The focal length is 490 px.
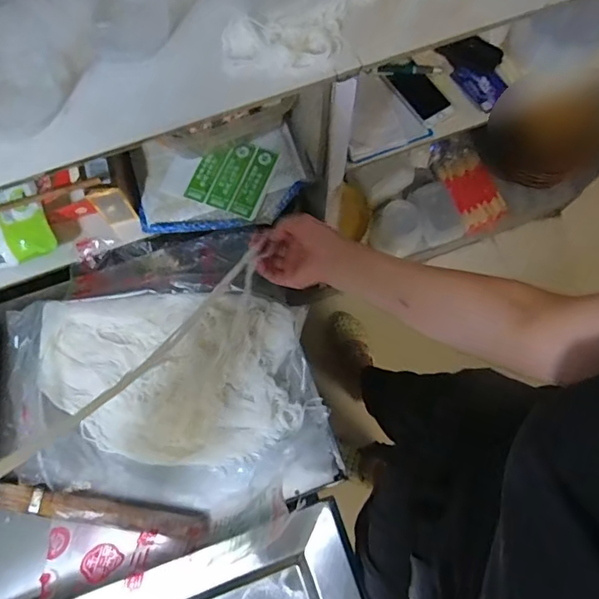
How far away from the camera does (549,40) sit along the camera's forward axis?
0.720m

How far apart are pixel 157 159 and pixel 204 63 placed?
24.2 centimetres

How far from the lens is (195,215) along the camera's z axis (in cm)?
73.1

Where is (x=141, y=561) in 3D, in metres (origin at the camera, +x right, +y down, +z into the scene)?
(-0.181, 0.301, 0.564)

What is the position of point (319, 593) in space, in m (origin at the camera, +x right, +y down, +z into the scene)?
(0.023, 0.332, 0.555)

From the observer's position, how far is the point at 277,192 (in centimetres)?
74.4

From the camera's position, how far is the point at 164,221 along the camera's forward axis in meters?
0.727

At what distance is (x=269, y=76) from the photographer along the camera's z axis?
1.746 ft

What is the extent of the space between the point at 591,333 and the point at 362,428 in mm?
1021

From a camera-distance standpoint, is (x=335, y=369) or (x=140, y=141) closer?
(x=140, y=141)

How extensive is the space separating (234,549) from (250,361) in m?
0.233

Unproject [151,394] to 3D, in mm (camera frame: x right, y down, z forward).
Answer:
(-203, 131, 676)

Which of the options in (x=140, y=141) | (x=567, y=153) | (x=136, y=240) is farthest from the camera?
(x=567, y=153)

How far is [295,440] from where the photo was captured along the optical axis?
66.3cm

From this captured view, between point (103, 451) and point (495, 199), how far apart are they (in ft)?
3.653

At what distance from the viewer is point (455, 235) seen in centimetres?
131.8

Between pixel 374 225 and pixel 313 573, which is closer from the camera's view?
pixel 313 573

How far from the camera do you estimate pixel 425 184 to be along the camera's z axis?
1.344m

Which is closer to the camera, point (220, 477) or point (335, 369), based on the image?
point (220, 477)

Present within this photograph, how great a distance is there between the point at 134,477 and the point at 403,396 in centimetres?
53.2

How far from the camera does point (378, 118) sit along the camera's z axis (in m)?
0.772

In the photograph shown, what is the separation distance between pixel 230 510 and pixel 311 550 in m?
0.128

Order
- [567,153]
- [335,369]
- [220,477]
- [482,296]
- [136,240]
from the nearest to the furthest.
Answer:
[482,296] < [220,477] < [136,240] < [567,153] < [335,369]
